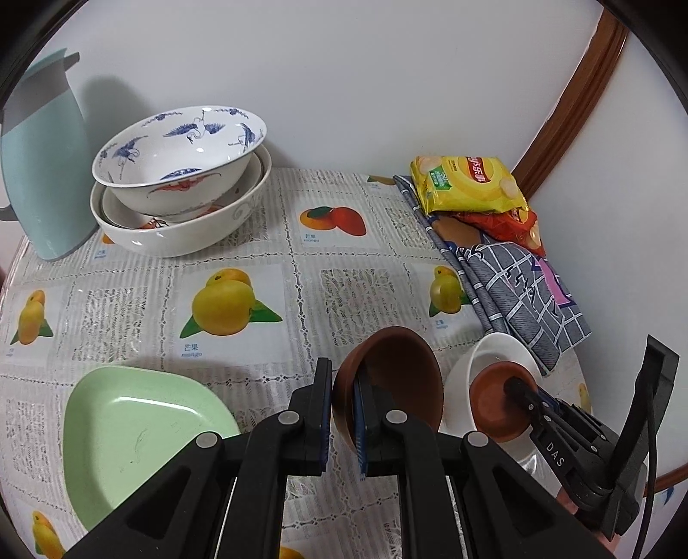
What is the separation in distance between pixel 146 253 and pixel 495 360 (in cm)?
33.7

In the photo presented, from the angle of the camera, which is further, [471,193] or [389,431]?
[471,193]

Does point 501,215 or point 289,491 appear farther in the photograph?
point 501,215

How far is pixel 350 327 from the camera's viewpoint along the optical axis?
0.24 meters

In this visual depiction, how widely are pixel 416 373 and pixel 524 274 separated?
29.2 centimetres

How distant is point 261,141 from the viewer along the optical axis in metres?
0.19

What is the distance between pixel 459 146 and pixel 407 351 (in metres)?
0.46

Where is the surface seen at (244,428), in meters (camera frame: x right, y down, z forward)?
(-0.069, 0.094, 0.168)

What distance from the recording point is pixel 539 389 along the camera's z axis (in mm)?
173

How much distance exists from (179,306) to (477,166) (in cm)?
42.8

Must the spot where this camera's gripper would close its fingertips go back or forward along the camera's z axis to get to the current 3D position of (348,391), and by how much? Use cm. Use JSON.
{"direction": "back", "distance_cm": 3.2}

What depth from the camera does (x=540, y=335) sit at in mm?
233

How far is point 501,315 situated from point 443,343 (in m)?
0.09

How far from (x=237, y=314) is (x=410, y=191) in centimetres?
32.3

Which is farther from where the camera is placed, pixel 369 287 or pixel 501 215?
pixel 501 215

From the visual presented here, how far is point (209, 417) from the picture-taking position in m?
0.14

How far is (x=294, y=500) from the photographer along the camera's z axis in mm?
150

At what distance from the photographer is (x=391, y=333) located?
0.406 ft

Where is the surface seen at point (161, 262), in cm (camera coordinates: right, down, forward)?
(-17.4, -3.6, 21.5)

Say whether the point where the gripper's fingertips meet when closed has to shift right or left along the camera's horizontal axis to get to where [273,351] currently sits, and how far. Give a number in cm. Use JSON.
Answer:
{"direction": "left", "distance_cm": 5.3}

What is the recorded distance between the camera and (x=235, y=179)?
205 mm

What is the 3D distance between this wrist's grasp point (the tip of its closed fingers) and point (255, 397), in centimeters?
9.2

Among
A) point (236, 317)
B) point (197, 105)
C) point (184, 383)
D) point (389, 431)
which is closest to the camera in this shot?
point (389, 431)

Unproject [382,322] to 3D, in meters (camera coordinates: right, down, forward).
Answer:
(0.041, 0.022, 0.251)

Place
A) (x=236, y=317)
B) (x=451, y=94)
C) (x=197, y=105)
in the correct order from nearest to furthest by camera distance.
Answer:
(x=236, y=317)
(x=197, y=105)
(x=451, y=94)

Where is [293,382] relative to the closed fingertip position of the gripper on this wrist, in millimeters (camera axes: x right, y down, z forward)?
(-36, 31, 68)

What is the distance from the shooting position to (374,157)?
0.39 m
